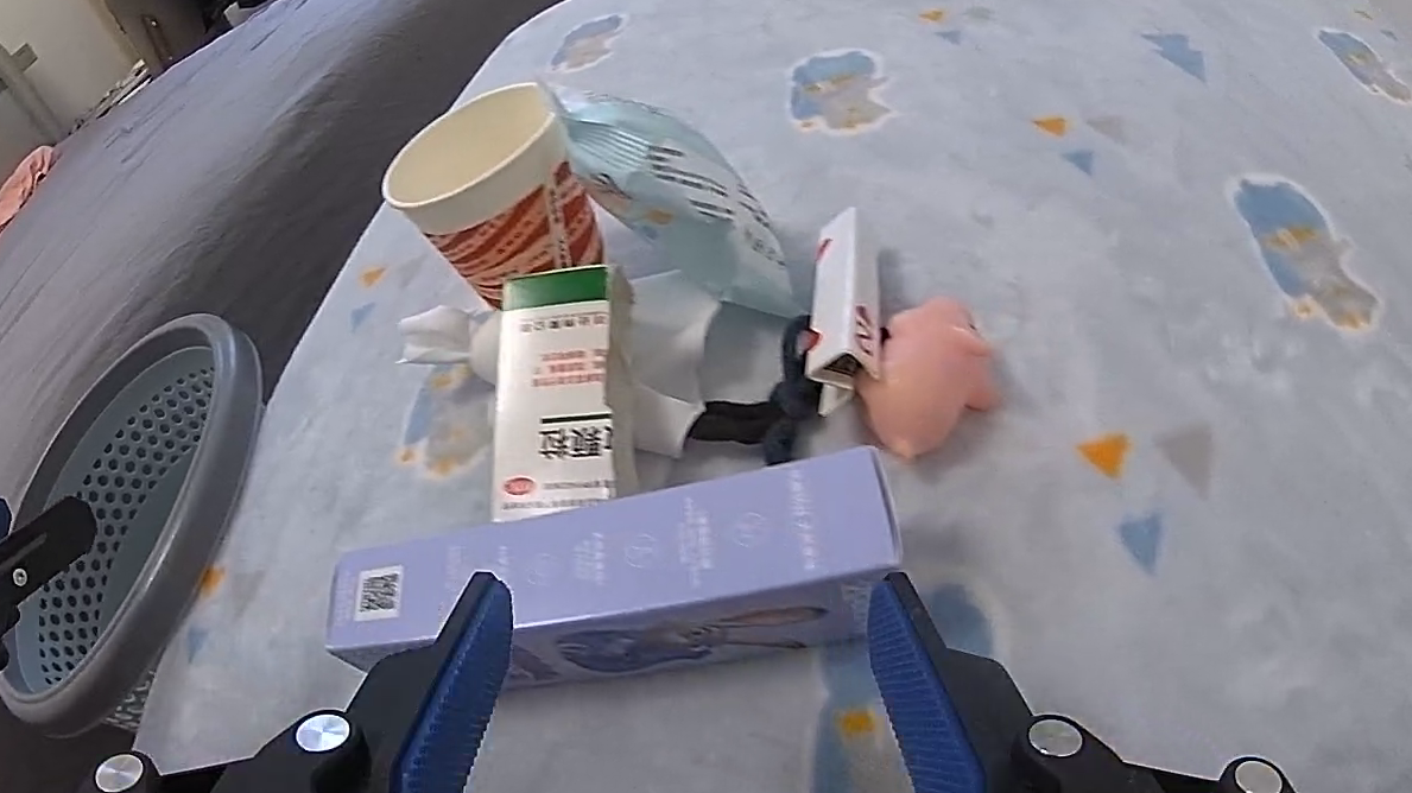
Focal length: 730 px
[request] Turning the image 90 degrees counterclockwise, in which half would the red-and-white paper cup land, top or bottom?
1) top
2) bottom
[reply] 2)
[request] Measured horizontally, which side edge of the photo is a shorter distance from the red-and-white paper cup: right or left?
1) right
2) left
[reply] 2)
